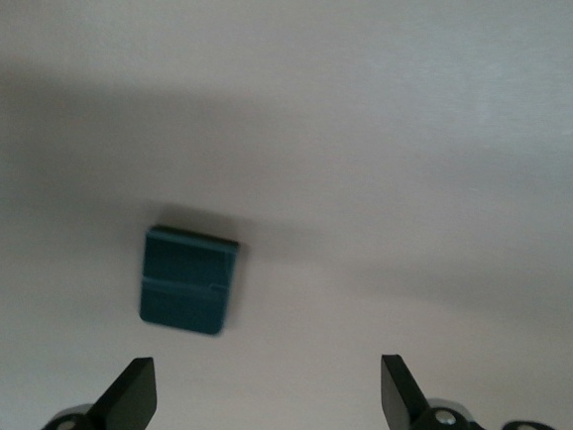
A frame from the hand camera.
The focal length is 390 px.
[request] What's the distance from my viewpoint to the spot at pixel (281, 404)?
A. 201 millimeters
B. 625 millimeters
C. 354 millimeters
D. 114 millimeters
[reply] C
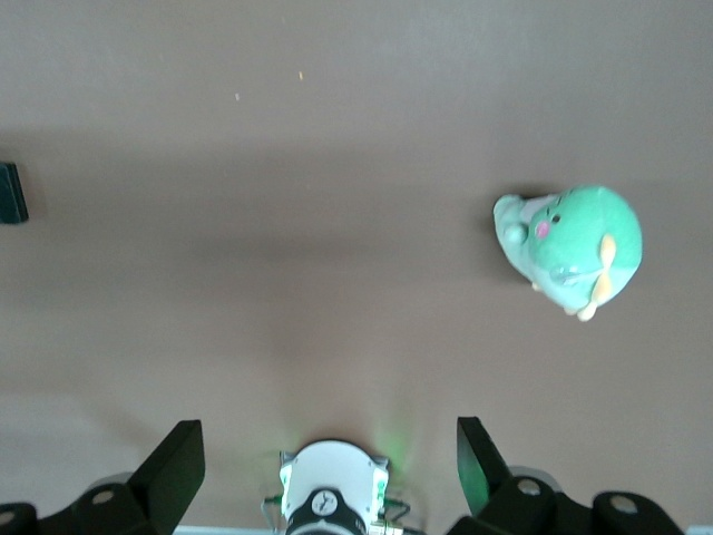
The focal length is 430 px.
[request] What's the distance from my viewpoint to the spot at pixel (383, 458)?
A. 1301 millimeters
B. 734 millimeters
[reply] B
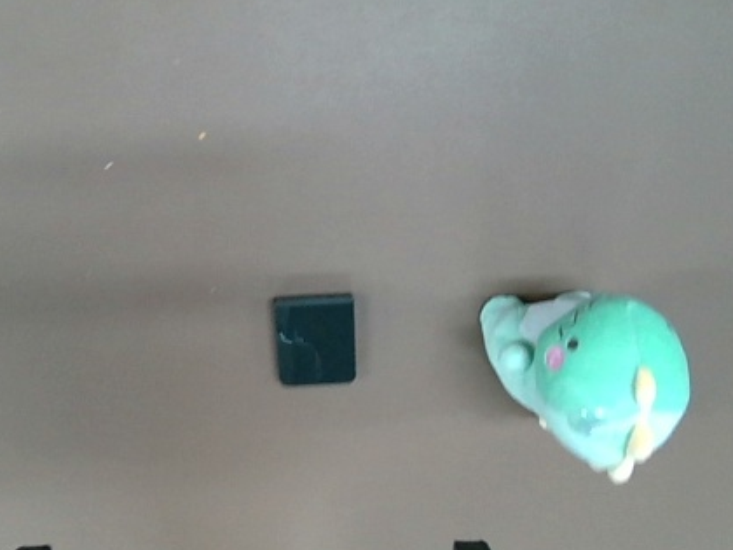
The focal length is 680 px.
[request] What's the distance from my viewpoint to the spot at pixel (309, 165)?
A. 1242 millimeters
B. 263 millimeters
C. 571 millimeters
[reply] C
